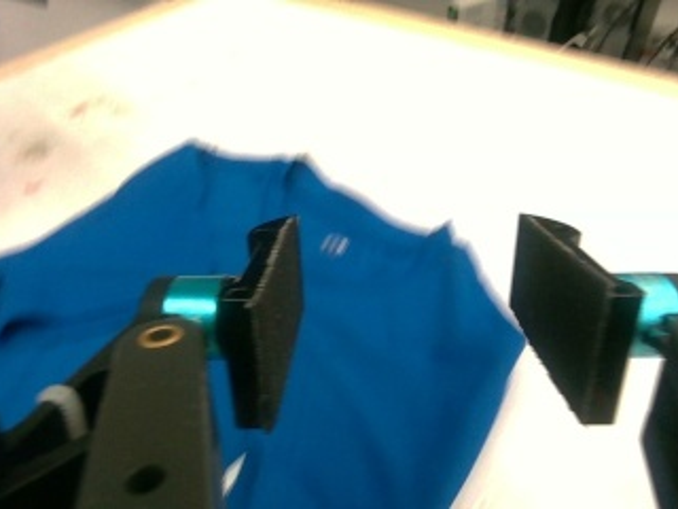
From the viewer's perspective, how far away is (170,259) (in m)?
0.282

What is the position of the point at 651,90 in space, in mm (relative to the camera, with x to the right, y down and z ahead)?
(249, -131, 352)

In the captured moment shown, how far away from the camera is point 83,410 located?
0.070 meters

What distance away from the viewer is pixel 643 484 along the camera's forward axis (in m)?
0.171

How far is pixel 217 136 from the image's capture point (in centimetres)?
37.5

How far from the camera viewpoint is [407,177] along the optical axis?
12.31 inches

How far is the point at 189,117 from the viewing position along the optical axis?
1.316 feet

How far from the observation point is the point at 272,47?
484 mm

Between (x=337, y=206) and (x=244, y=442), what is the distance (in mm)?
152

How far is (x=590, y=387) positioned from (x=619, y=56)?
174.5cm

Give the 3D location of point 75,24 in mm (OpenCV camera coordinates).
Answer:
(-901, -788, 1609)

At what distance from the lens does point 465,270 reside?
0.236 metres

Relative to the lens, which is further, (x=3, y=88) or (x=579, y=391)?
(x=3, y=88)

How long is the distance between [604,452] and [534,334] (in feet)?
0.404

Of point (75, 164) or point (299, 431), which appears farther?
point (75, 164)

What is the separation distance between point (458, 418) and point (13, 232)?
1.025ft

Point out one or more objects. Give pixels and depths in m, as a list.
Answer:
- shirt [126, 223]: 0.305 m

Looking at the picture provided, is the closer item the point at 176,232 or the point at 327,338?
the point at 327,338
